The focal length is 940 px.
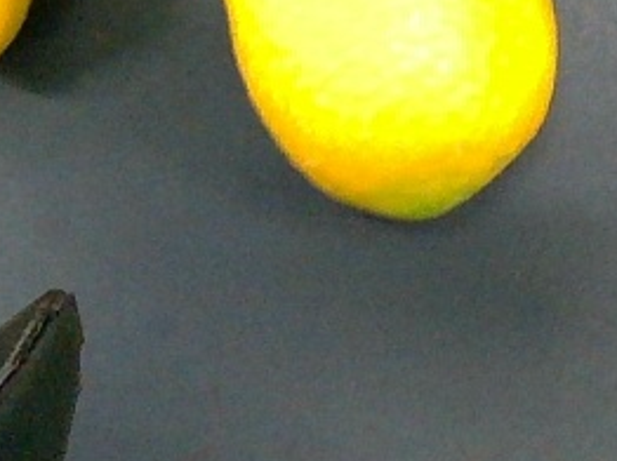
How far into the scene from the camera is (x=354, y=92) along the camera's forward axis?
149mm

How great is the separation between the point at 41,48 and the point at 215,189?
0.167 ft

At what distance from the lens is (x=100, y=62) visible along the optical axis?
0.679ft

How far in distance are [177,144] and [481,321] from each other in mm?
75

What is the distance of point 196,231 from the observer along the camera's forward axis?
0.678 feet

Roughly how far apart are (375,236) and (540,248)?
0.034 metres

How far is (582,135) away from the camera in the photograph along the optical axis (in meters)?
0.186

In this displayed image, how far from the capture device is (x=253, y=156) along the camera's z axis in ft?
0.662

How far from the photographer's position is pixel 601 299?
189 millimetres

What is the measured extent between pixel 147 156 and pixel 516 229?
0.265 feet

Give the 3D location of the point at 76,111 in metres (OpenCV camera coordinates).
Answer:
(-0.051, -0.027, 0.210)

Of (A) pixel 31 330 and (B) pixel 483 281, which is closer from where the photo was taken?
(A) pixel 31 330

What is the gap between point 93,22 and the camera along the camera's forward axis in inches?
8.13

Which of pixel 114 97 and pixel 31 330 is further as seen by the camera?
pixel 114 97

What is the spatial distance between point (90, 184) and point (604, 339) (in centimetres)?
11.4

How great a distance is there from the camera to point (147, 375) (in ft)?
0.702

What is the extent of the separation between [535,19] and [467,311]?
67 mm

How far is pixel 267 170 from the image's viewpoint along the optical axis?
0.201m

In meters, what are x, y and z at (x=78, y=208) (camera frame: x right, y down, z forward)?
(-0.050, -0.005, 0.212)

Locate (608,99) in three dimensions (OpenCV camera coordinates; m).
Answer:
(0.060, -0.026, 0.183)
